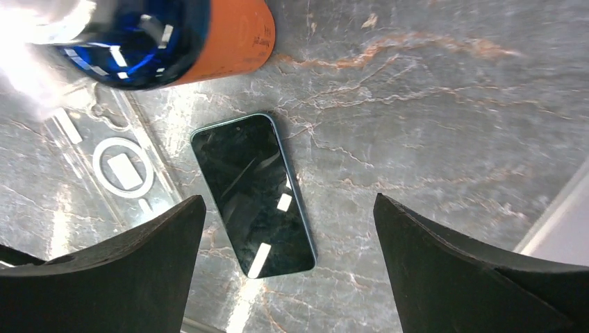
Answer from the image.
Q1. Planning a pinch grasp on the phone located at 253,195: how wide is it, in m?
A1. Around 0.072 m

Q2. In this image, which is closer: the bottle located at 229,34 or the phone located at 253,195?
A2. The bottle

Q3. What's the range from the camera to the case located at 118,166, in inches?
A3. Around 10.2 in

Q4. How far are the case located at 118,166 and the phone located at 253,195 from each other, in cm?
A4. Around 12.3 cm

